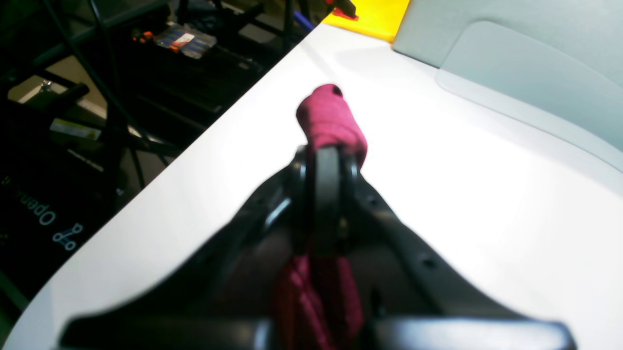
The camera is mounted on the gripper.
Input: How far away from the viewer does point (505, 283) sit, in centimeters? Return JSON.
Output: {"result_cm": 29.7}
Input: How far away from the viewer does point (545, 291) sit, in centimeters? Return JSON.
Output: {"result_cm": 29.8}
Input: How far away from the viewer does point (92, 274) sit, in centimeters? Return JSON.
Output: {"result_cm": 24.7}
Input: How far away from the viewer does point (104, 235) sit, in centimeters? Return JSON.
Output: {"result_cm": 26.9}
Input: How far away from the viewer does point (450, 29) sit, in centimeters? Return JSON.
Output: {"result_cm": 46.8}
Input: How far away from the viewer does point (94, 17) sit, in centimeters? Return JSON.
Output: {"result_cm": 29.4}
